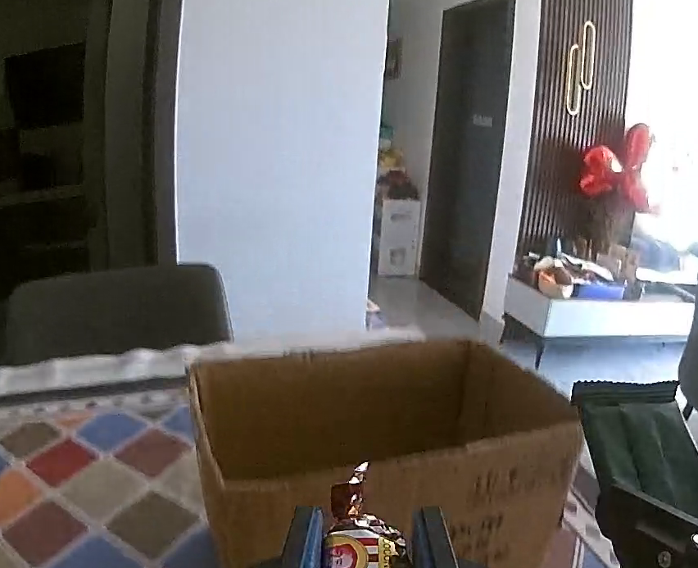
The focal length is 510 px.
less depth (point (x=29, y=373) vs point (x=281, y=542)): point (x=281, y=542)
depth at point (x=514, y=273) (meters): 2.62
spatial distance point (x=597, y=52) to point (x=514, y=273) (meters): 1.40
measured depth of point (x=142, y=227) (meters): 1.49
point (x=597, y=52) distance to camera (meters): 2.39
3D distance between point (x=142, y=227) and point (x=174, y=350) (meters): 0.91
